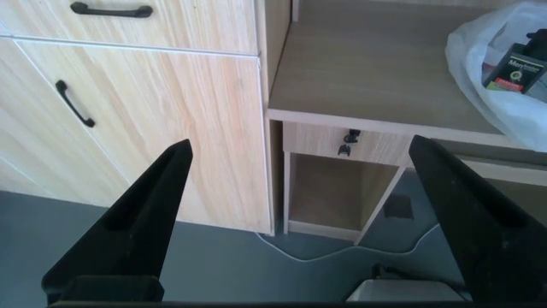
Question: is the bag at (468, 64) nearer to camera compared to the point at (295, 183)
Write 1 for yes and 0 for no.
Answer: 1

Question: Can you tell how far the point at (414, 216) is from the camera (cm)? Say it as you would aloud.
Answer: One hundred seventeen centimetres

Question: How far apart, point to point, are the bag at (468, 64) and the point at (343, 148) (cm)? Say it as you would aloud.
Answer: Twenty-seven centimetres

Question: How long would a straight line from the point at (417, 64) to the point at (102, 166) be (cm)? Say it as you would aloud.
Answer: Ninety-one centimetres

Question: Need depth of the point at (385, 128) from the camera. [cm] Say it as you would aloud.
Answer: Fifty-three centimetres

